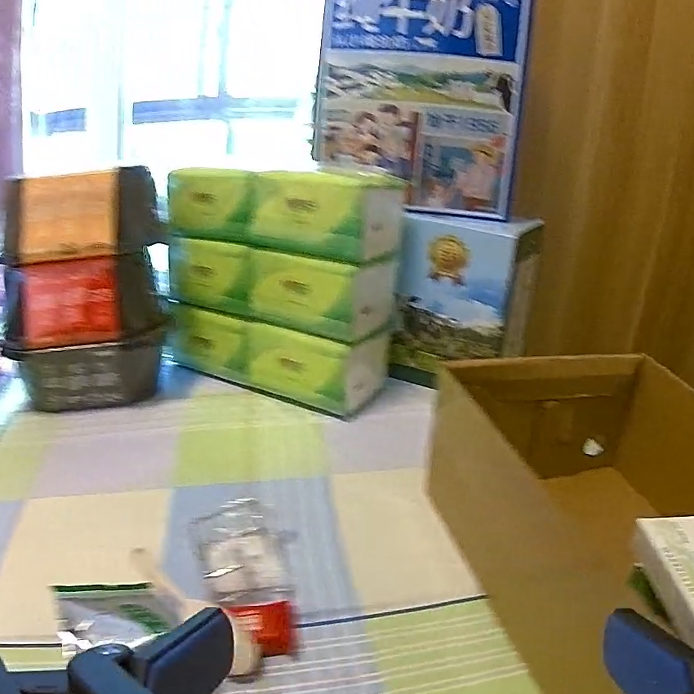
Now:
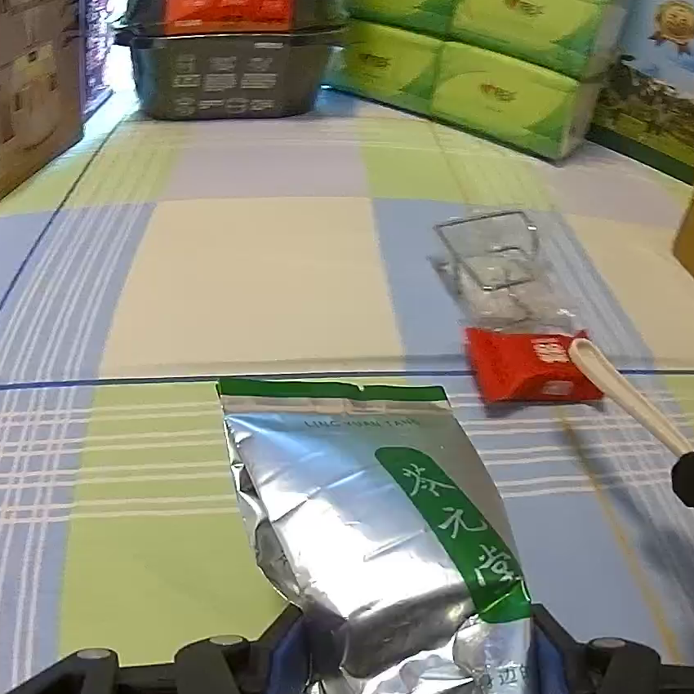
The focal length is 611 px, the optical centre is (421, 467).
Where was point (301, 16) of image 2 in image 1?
[128, 323]
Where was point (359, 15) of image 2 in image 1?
[188, 301]
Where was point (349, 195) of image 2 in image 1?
[157, 486]
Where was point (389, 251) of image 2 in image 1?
[171, 538]
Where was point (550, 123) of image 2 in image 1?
[332, 386]
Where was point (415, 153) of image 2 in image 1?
[223, 433]
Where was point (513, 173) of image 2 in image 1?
[302, 439]
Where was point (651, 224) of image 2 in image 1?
[409, 467]
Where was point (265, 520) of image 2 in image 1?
out of view
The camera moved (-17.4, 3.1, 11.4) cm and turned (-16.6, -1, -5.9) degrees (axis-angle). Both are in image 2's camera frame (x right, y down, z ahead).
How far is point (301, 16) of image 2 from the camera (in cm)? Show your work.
Same point in image 1: (128, 323)
Lens distortion: too large to triangulate
Depth by eye ≈ 38.9 cm
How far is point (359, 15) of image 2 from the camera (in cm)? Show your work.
Same point in image 1: (188, 301)
Lens distortion: too large to triangulate
Depth by eye ≈ 46.1 cm
